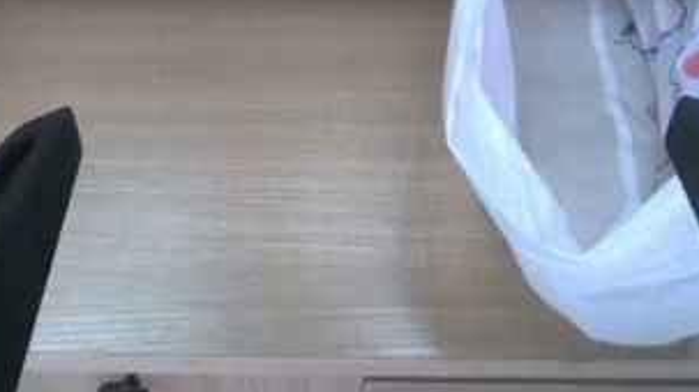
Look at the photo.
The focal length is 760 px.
Taking depth into account, the spot at (351, 303) and the spot at (167, 220) are 12 cm apart.
From where the picture was taken, the spot at (688, 68) is about 50 cm away.
The spot at (351, 303) lies at roughly 44 cm from the camera.
Comparing the spot at (284, 40) with the spot at (432, 310), the nearer to the camera is the spot at (432, 310).
